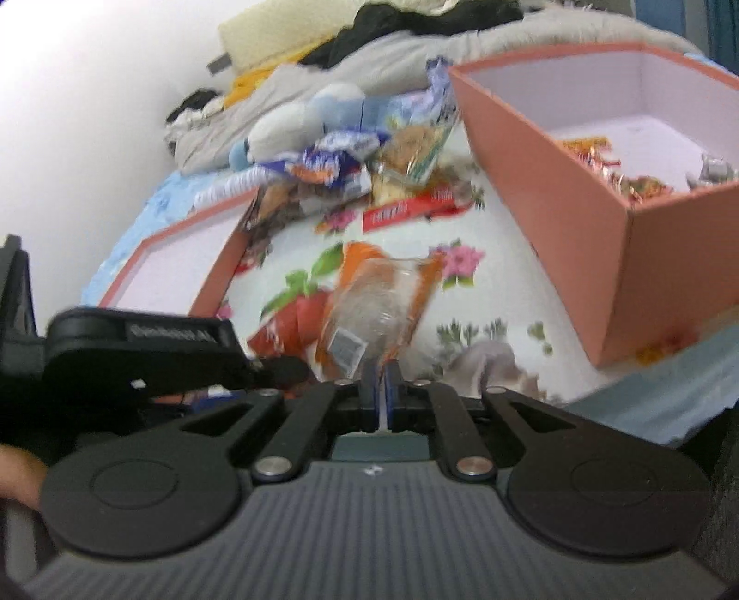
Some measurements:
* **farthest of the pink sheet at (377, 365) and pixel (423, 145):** pink sheet not found
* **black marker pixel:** no black marker visible
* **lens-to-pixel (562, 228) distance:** 0.17 m
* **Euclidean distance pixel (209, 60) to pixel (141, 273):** 1.86 m
